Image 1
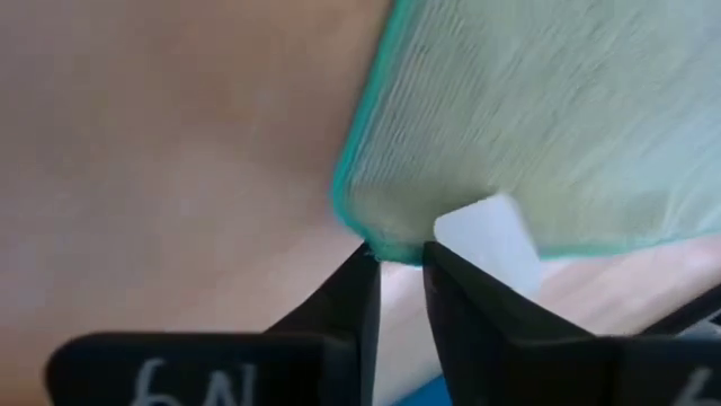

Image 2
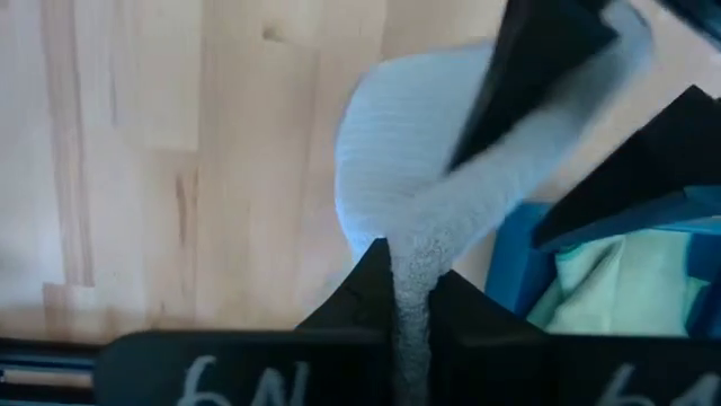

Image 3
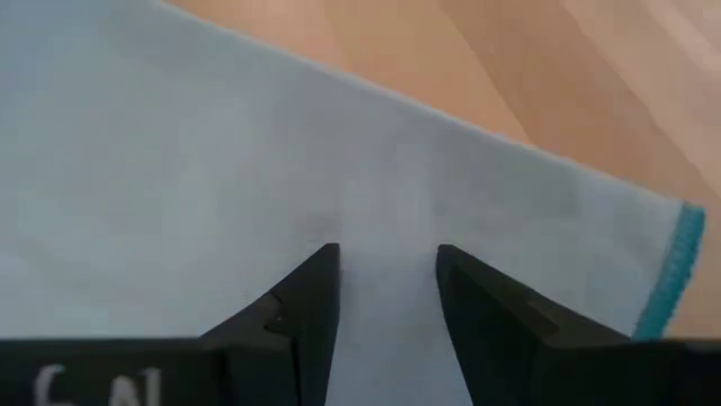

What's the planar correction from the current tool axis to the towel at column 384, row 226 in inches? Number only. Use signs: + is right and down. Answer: -0.1, -0.3
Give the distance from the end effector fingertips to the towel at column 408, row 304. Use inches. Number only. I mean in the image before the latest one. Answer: 1.2
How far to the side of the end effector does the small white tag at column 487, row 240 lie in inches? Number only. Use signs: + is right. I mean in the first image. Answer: +1.6
